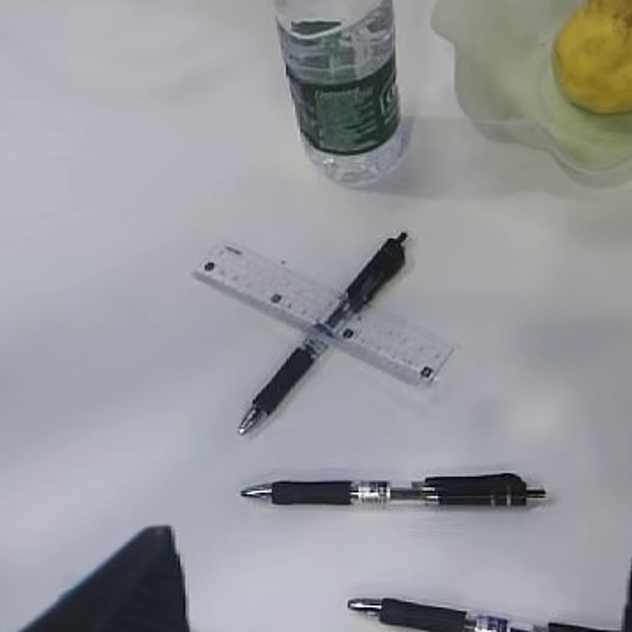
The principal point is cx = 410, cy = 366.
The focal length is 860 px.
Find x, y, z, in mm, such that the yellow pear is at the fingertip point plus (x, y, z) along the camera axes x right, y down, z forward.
(114, -198, 364)
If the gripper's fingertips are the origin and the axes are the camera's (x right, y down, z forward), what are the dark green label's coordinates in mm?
(-31, -159, 346)
